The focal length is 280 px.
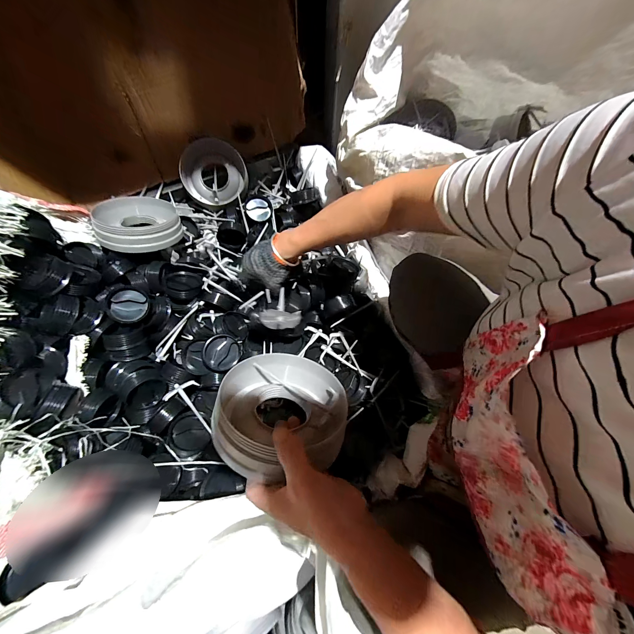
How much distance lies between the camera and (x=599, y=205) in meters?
0.18

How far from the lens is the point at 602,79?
1.659 ft

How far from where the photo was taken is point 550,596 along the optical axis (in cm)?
18.7

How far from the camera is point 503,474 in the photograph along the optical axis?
226mm

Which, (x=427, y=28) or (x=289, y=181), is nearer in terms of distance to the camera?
(x=427, y=28)

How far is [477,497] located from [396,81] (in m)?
0.73

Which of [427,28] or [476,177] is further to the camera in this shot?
[427,28]

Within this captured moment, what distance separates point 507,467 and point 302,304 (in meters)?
0.42

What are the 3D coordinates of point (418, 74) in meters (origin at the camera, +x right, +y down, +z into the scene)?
(0.242, -0.581, 0.666)

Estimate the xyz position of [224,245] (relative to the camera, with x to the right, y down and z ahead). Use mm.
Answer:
(-238, -184, 714)

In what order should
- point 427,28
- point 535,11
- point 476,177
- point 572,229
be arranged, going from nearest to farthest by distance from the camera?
point 572,229, point 476,177, point 535,11, point 427,28

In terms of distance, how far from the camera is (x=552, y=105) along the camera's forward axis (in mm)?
572

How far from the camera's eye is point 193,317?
57.4 centimetres

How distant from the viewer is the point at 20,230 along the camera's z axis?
455 millimetres

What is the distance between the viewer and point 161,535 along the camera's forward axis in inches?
15.22

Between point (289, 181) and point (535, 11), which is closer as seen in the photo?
point (535, 11)

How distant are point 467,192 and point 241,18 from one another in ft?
3.67

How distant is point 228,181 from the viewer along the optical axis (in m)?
0.75

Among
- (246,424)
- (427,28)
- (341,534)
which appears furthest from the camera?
(427,28)

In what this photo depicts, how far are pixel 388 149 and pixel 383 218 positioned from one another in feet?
0.64

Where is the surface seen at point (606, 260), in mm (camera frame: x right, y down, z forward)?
(187, -36, 180)

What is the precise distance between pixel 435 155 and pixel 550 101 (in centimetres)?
37.1

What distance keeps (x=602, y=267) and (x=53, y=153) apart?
1.13 metres
